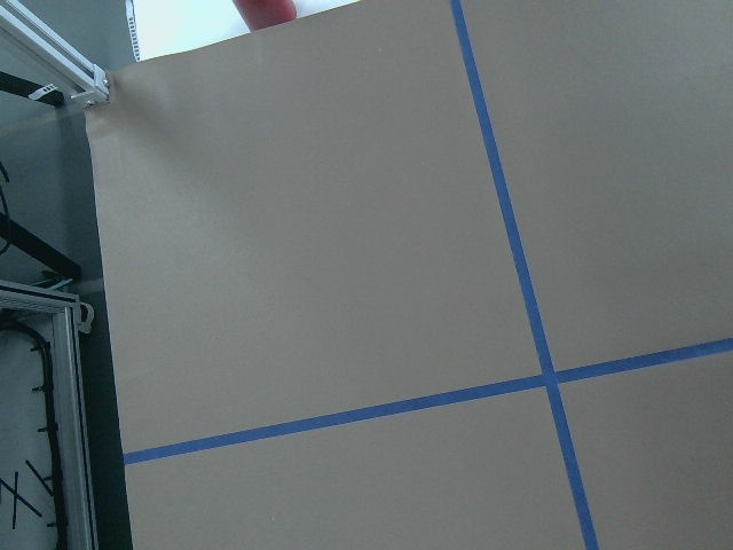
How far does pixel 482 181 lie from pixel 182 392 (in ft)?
1.141

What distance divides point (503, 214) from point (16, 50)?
0.472 m

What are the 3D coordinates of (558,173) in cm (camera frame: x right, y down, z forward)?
(17.5, -9.5, 48.5)

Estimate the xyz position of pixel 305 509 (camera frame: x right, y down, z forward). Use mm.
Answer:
(-55, 207, 474)

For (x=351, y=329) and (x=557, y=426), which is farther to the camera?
(x=351, y=329)

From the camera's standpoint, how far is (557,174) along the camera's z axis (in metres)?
0.485

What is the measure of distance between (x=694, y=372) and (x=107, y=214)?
57.3cm

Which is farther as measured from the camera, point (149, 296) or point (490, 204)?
point (149, 296)

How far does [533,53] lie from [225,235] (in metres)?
0.346

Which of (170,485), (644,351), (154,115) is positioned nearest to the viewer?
(644,351)

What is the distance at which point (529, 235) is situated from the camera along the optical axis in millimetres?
480

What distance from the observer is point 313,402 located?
1.601 feet

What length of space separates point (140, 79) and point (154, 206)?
0.146 meters

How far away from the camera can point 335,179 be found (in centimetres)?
51.9

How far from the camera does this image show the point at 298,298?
1.660ft

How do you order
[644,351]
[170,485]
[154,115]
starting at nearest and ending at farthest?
[644,351] < [170,485] < [154,115]

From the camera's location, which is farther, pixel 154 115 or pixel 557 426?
pixel 154 115

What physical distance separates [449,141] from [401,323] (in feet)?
0.588

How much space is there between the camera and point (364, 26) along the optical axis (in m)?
0.540

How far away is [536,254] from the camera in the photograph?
476 millimetres

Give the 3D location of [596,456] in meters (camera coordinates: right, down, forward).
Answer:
(0.191, 0.149, 0.442)

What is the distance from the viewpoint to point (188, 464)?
49.8cm

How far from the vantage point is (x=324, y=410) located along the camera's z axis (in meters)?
0.485
